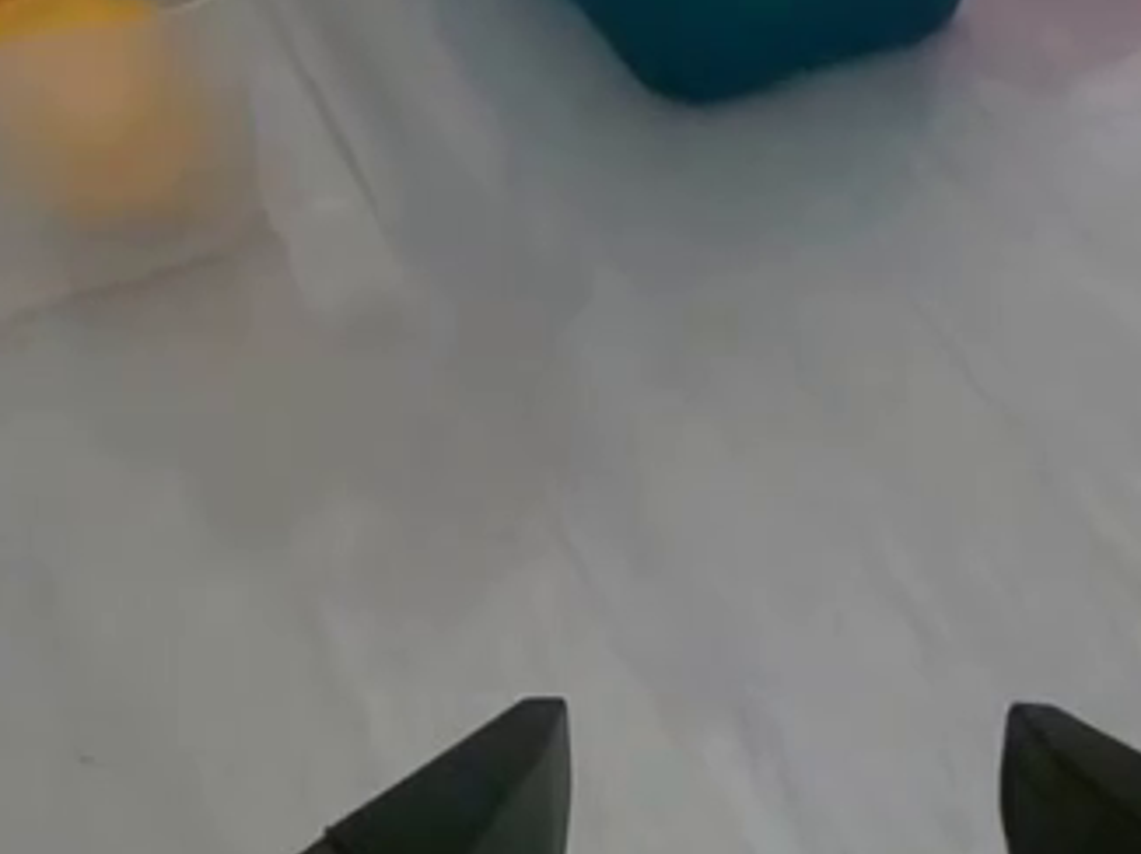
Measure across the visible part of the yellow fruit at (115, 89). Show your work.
Actual span ≈ 4.4 cm
Edge pixels: (4, 160), (179, 50)
Span in the image = √((179 − 4)² + (160 − 50)²) = 207 px
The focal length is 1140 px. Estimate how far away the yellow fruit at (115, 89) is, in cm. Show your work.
Distance from the camera = focal length × actual span / span in the image = 1140 × 4.4 / 207 = 24.2 cm
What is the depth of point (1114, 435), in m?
0.274
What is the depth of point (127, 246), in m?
0.274
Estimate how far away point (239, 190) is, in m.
0.288
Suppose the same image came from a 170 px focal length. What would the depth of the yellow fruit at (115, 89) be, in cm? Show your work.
Distance from the camera = focal length × actual span / span in the image = 170 × 4.4 / 207 = 3.6 cm
